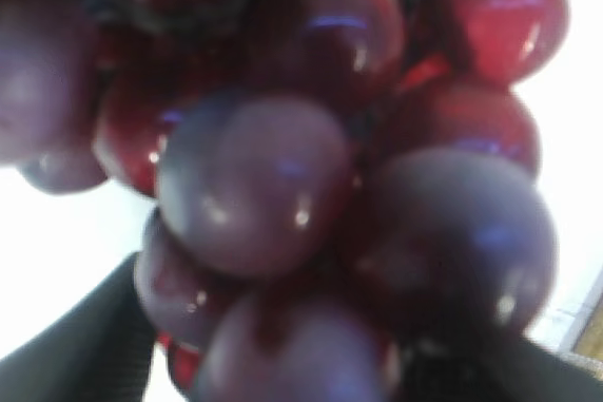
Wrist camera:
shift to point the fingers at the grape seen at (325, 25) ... 0.2 in to the right and 2.5 in up
